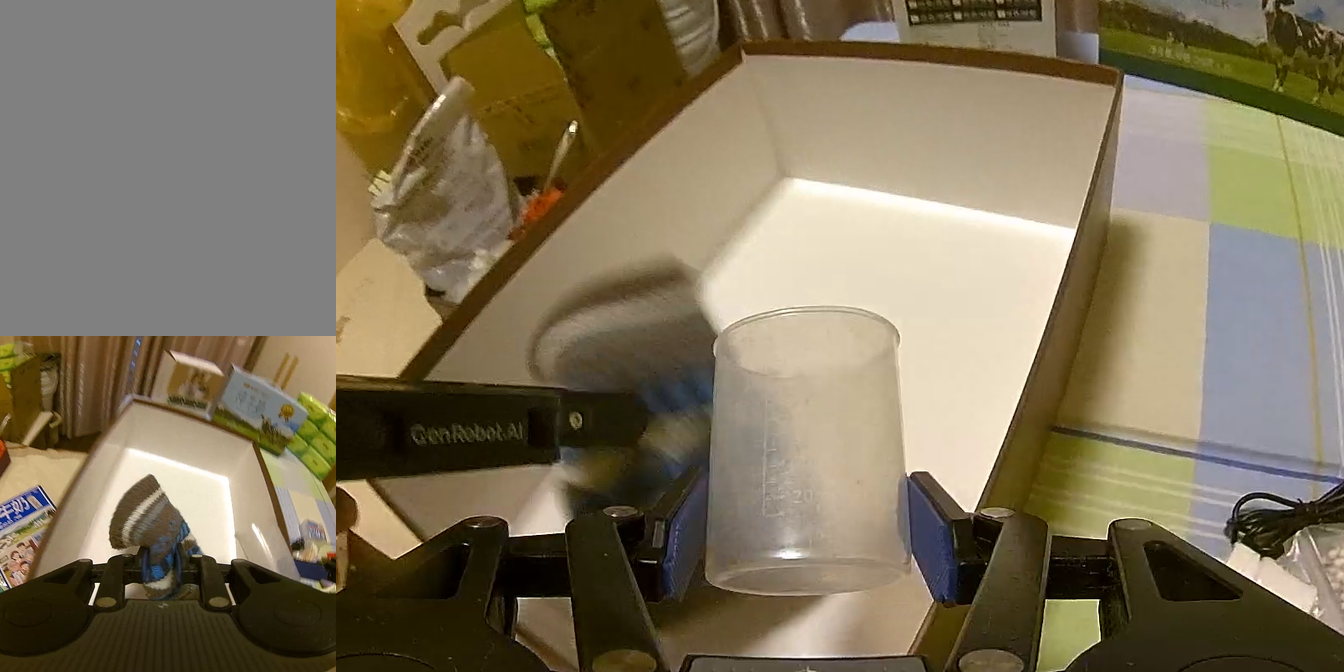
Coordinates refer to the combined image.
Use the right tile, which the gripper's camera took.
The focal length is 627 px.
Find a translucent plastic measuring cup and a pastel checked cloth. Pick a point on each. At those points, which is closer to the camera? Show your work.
Translucent plastic measuring cup: at (805, 460), depth ≈ 12.1 cm
Pastel checked cloth: at (1251, 259), depth ≈ 30.9 cm
Compare the depths: 12.1 < 30.9
Closer: translucent plastic measuring cup
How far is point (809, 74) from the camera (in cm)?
36.7
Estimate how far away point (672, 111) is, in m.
0.34
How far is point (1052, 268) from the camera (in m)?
0.34
